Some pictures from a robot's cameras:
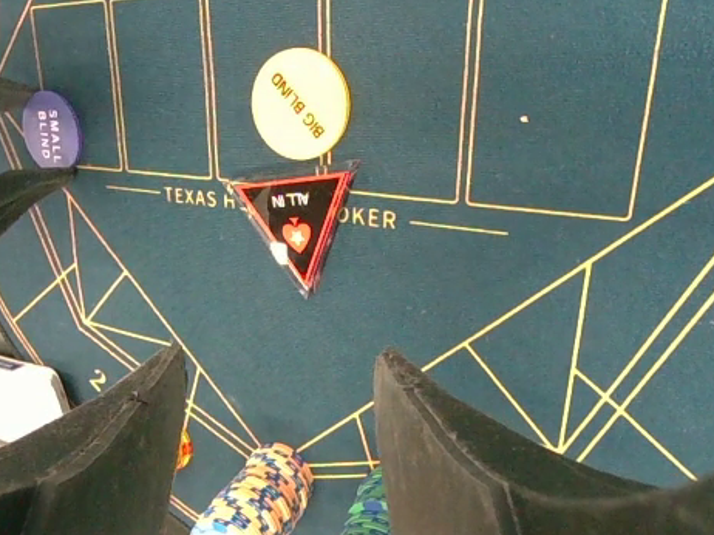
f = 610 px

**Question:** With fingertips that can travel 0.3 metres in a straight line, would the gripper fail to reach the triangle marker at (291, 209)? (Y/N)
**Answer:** N.

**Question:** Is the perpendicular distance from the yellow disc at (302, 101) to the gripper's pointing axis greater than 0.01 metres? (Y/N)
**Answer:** Y.

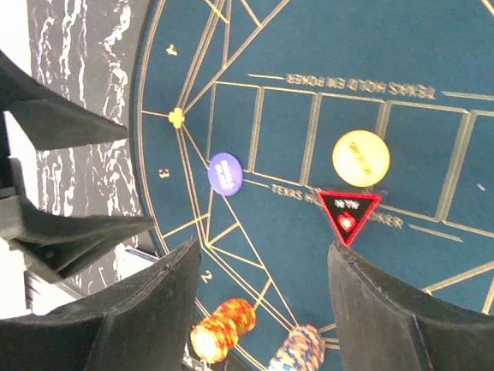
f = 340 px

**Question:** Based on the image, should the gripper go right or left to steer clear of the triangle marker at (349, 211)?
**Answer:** left

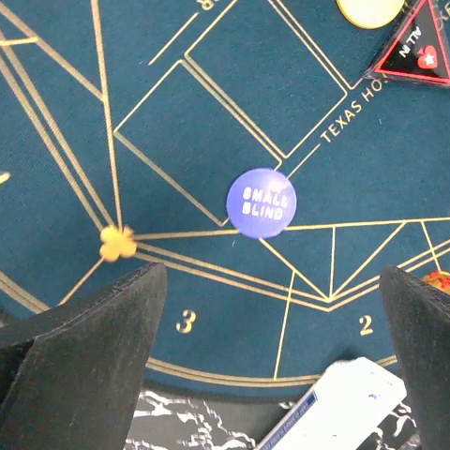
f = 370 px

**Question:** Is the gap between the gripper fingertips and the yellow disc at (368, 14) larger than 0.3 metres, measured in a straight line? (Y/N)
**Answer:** N.

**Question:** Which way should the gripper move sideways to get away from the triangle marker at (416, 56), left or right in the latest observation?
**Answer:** left

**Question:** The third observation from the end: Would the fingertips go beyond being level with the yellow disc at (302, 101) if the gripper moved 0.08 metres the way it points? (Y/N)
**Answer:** N.

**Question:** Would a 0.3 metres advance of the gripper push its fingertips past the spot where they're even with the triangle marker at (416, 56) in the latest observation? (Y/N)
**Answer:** Y.

